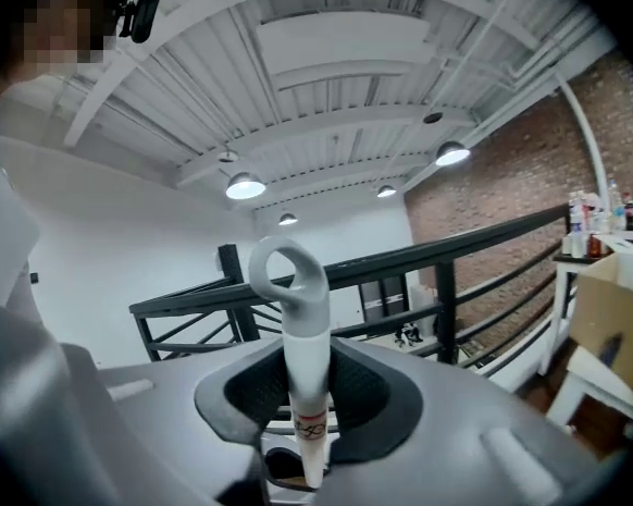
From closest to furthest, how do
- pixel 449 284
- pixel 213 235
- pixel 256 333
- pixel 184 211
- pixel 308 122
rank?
pixel 449 284 < pixel 256 333 < pixel 308 122 < pixel 184 211 < pixel 213 235

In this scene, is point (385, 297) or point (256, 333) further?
point (385, 297)

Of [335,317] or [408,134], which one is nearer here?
[408,134]

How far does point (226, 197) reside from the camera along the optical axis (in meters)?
3.90

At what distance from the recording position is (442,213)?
3871 mm

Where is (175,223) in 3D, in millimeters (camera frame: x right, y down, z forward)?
(-2302, -493, 2174)

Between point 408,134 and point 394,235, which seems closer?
point 408,134

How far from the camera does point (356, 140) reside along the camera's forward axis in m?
2.92

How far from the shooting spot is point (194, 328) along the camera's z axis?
2.11m

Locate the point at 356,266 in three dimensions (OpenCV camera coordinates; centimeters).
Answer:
(11.8, 3.8, 47.8)

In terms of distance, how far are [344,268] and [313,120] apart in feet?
8.09

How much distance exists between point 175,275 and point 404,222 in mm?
6724

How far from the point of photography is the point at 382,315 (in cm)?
608.2

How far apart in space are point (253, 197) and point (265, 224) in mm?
1737

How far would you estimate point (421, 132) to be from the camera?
274.7 centimetres

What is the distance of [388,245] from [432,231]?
1.61m

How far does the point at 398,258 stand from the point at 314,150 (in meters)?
3.33

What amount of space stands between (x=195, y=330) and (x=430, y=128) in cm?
583.8

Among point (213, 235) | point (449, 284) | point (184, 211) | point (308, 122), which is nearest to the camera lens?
point (449, 284)

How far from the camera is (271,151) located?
272.4cm

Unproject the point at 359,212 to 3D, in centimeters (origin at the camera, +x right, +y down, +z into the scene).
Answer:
(153.4, -144.1, 569.7)

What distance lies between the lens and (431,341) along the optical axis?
4.55 m

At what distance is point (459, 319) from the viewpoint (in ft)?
11.54
